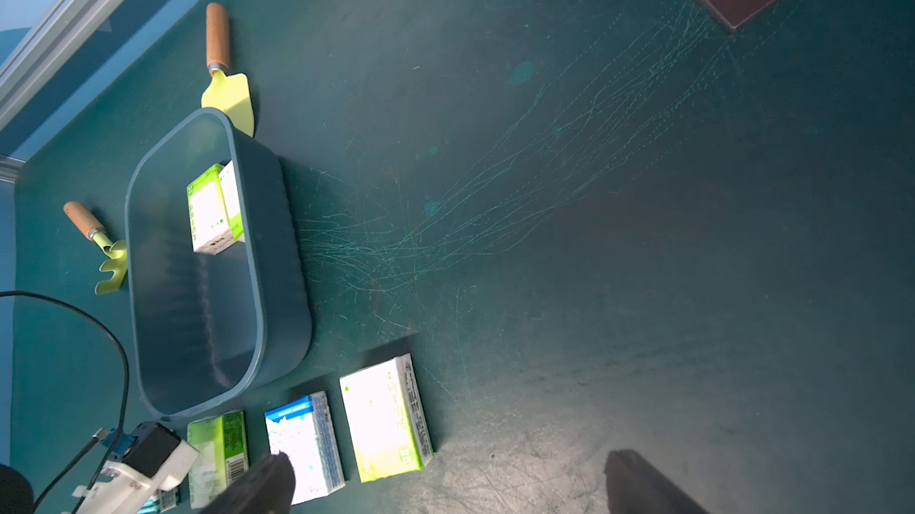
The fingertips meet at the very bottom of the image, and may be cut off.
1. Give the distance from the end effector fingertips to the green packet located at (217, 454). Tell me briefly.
Around 0.316 m to the green packet located at (217, 454).
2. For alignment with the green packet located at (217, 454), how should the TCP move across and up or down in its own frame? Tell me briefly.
It's 0.210 m to the left and 0.182 m down.
